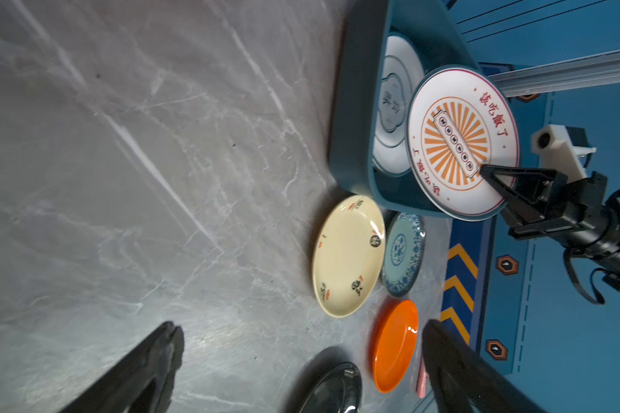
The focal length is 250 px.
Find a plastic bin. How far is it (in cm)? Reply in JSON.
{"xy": [402, 6], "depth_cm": 31.8}
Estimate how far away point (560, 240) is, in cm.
31.2
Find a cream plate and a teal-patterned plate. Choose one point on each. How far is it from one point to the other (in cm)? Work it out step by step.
Cream plate: pixel (462, 127), depth: about 33.5 cm
Teal-patterned plate: pixel (404, 237), depth: about 46.5 cm
Offset across the image: about 16.0 cm
Depth offset = 46.5 - 33.5 = 13.0 cm
Total distance = sqrt(offset across the image^2 + depth offset^2) = sqrt(16.0^2 + 13.0^2) = 20.6 cm
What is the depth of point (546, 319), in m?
0.561
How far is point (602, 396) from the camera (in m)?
0.500
